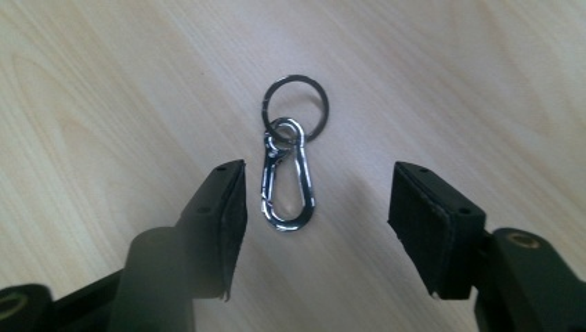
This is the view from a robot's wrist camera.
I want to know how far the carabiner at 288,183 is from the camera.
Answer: 5.4 in
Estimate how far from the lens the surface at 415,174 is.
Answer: 3.5 in
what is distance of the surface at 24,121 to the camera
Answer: 5.6 in
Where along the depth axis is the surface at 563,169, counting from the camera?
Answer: 5.2 in
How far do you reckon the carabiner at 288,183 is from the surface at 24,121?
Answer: 5.1 in
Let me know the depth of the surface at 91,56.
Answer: 5.7 in
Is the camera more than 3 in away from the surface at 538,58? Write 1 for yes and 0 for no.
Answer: 1
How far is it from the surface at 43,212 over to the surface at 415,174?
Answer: 6.4 in
